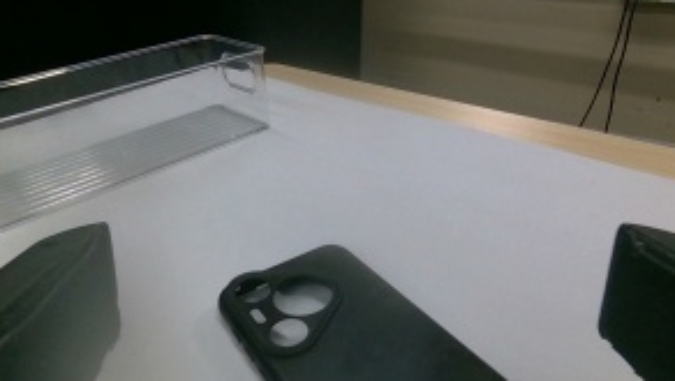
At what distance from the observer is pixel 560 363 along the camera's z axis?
217 millimetres

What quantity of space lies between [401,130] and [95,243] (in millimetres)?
379

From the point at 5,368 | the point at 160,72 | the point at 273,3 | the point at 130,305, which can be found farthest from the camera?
the point at 273,3

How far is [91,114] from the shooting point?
343mm

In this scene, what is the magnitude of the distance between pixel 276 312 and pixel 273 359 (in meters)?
0.03

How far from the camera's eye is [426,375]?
20.0 cm

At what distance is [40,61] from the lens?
802 mm

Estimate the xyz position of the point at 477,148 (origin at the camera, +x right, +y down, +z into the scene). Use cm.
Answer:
(11.0, -3.3, 40.3)

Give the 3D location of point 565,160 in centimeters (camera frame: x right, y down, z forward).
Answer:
(16.6, -2.2, 37.6)

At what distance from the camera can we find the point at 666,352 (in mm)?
69

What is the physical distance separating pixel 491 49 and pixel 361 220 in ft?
4.63

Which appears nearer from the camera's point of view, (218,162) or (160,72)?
(218,162)

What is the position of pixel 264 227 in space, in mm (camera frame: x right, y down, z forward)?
(-47, 24, 319)

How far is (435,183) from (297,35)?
990 mm

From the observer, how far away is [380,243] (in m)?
0.30

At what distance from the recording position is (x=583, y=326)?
234mm

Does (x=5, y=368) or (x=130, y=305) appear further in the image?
(x=130, y=305)

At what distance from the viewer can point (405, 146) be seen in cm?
41.4

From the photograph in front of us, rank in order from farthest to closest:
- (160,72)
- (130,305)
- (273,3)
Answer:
(273,3) > (160,72) > (130,305)

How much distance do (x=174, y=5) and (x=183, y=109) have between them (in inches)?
26.28

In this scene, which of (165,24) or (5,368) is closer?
(5,368)

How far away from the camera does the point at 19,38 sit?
76.8 centimetres

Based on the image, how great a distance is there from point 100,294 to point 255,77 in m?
0.37
